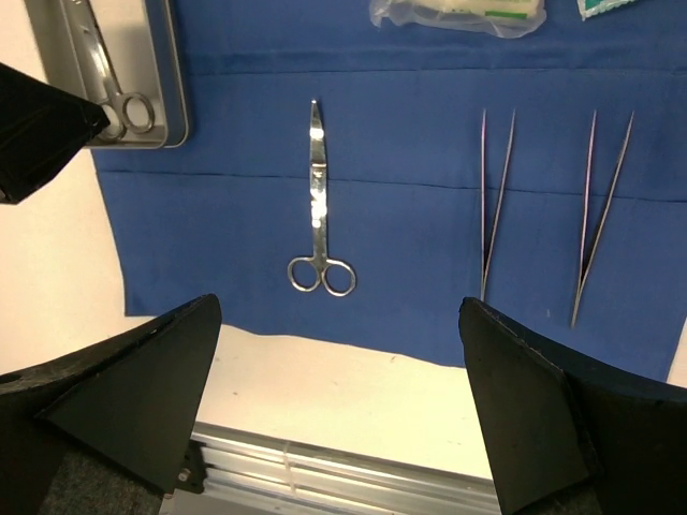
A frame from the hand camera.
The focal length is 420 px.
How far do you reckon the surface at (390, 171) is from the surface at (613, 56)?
13.1 cm
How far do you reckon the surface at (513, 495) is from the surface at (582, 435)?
4.1 cm
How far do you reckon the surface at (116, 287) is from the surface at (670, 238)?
41.9 cm
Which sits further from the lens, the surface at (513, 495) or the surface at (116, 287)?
the surface at (116, 287)
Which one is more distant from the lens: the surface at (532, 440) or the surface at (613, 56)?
the surface at (613, 56)
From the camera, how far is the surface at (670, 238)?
23.7 cm
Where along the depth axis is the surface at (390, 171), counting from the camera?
26.7 cm
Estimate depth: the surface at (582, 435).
6.9 cm
